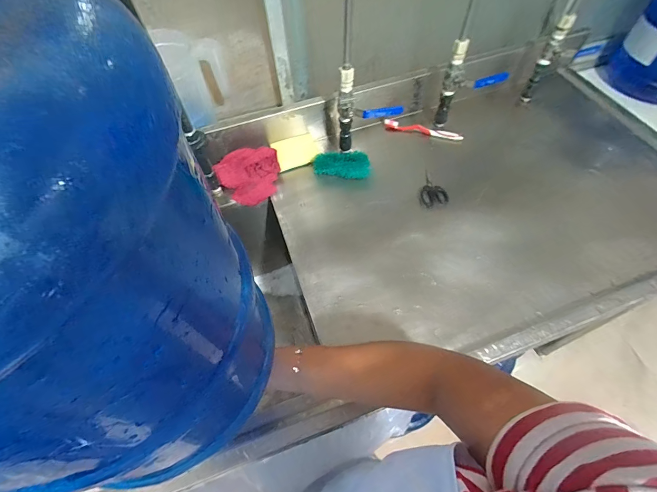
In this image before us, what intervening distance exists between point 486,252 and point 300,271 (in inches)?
14.33

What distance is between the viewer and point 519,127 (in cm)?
85.2

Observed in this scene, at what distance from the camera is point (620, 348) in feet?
4.43

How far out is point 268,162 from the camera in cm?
76.1

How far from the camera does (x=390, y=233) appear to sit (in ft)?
2.36

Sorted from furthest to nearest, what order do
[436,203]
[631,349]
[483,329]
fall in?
[631,349] → [436,203] → [483,329]

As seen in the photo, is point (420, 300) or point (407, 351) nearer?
point (407, 351)

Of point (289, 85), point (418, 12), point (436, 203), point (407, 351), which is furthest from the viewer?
point (418, 12)

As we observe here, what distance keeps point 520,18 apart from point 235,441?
3.986 ft

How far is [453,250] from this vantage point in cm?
67.9

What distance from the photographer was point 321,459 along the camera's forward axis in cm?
83.2

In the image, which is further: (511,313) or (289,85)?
(289,85)

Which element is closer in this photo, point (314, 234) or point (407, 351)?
point (407, 351)

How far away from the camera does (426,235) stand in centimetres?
69.9

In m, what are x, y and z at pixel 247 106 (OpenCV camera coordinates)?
(-0.202, -0.350, 0.856)

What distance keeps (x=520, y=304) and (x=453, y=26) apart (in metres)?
0.85

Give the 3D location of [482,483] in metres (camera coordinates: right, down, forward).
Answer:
(0.118, 0.182, 0.262)

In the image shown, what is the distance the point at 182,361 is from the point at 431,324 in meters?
0.42

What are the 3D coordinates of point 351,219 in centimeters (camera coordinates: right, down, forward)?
(5.1, -5.8, 74.6)

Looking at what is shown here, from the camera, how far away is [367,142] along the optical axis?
82.7 centimetres

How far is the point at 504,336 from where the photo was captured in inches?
22.59

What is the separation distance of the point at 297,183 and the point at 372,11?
0.74 meters

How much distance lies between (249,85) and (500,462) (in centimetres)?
83.6
